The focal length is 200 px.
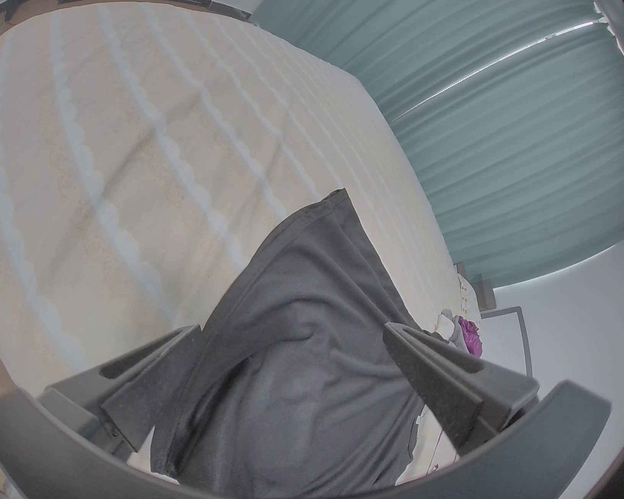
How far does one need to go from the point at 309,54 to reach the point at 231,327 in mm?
845

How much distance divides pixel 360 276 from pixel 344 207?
106mm

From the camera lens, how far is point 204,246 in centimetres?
15.2

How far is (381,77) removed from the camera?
3.478 feet

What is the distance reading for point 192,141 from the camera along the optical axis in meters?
0.158

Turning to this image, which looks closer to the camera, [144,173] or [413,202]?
[144,173]

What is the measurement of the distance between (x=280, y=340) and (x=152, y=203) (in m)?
0.163

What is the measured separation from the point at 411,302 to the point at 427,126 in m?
1.301

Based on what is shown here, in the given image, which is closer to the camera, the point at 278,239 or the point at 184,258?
the point at 184,258

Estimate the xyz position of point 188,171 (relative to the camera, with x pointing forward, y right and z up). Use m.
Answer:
(0.151, -0.113, 0.071)

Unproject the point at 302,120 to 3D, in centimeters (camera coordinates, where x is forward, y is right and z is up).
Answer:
(31.3, -1.4, 23.1)

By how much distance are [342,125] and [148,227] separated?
19.23 inches

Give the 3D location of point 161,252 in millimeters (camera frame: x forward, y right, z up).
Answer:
(125, -113, -5)

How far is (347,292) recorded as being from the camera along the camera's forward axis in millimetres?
263

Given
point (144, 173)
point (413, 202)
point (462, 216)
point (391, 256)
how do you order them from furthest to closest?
1. point (462, 216)
2. point (413, 202)
3. point (391, 256)
4. point (144, 173)

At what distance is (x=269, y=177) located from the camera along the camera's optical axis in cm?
22.2

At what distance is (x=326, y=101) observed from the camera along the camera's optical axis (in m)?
0.433

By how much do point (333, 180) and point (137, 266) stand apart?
0.302 metres

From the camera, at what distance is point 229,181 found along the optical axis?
7.13 inches

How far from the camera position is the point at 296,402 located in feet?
0.562

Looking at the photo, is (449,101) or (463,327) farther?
(449,101)

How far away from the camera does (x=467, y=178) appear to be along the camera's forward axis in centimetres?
117.3

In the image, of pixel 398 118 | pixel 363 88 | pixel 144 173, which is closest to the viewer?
pixel 144 173
